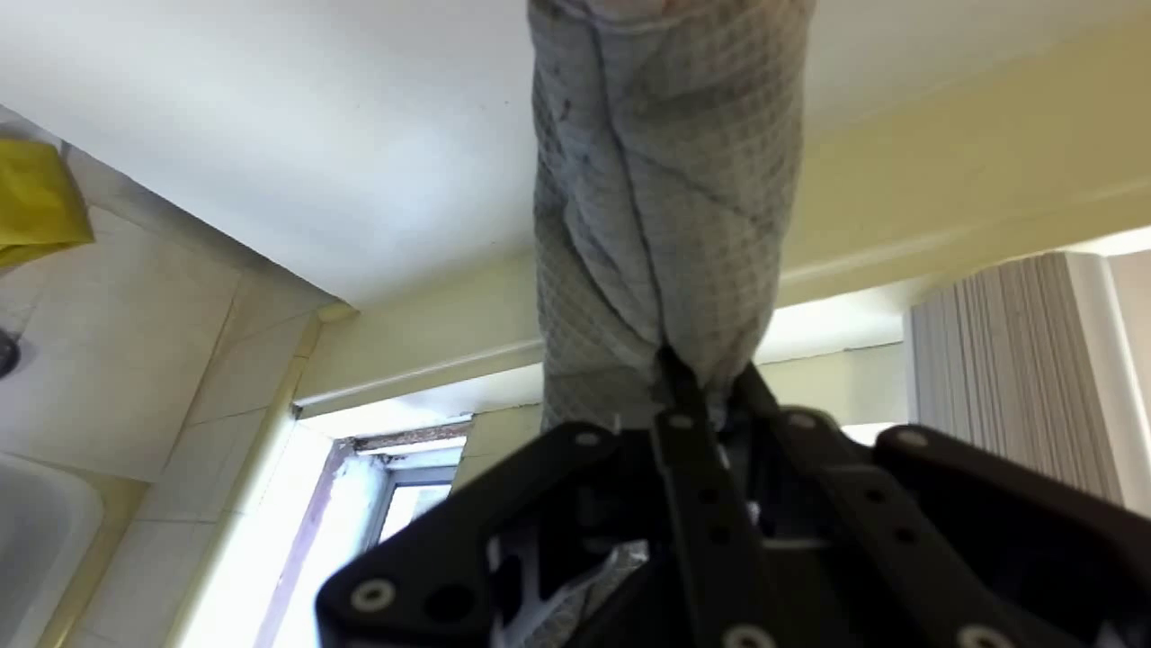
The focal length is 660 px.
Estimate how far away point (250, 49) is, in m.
0.354
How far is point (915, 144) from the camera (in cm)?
28.4
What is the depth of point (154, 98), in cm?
40.4
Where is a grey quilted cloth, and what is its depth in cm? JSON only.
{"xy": [669, 75], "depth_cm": 12.4}
